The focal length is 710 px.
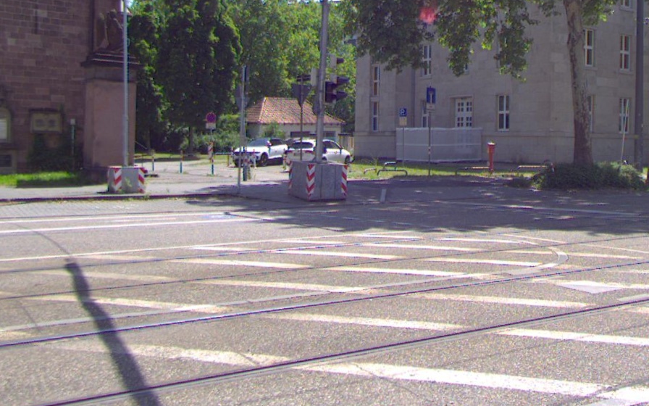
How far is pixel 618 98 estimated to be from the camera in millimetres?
39767

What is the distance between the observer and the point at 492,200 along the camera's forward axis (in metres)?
17.8

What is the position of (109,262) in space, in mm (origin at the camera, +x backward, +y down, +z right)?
(-8574, 630, -2446)

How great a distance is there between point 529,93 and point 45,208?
28254 mm

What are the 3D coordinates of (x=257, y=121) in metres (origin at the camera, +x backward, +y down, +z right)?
(-64.59, -7.09, -5.94)

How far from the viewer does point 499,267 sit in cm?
812

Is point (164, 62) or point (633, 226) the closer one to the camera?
point (633, 226)

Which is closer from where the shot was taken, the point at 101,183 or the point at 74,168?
the point at 101,183

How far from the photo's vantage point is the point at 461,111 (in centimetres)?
4285

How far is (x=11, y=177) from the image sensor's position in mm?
19683

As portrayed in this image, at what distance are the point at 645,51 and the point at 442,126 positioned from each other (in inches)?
517

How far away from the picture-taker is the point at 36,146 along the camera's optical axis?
2229 cm

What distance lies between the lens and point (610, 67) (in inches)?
1533

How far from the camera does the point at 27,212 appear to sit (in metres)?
14.8

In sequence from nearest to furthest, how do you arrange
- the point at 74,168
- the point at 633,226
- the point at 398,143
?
the point at 633,226 → the point at 74,168 → the point at 398,143

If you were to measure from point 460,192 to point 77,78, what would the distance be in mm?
12376

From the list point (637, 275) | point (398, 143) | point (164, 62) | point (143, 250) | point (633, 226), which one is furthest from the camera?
point (164, 62)

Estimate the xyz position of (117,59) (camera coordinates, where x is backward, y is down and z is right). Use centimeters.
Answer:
(-2054, -392, -583)

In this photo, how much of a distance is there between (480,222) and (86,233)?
655 cm

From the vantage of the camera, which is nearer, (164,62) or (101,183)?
(101,183)

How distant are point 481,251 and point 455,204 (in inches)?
289

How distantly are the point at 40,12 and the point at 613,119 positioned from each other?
30.5 meters

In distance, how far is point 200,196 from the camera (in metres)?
18.2
